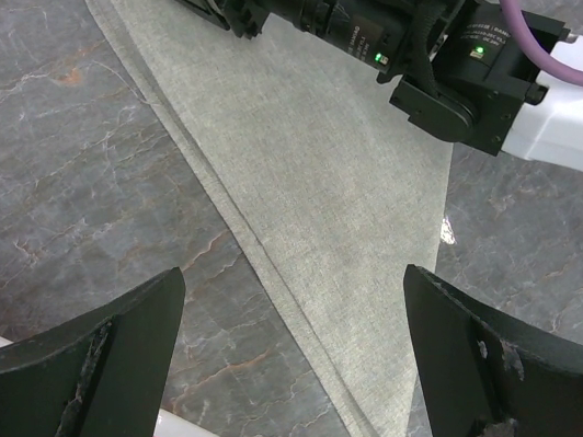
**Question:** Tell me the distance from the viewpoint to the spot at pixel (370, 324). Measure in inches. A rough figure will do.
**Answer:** The spot at pixel (370, 324) sits about 14 inches away.

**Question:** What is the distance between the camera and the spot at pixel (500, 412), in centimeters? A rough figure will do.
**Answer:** Roughly 8 centimeters from the viewpoint.

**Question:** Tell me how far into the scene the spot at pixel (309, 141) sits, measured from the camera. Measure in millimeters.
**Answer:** 376 millimeters.

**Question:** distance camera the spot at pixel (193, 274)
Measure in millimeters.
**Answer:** I'd estimate 339 millimeters.

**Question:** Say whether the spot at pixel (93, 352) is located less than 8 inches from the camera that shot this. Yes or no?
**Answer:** Yes

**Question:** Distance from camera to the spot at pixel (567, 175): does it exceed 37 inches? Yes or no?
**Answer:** No

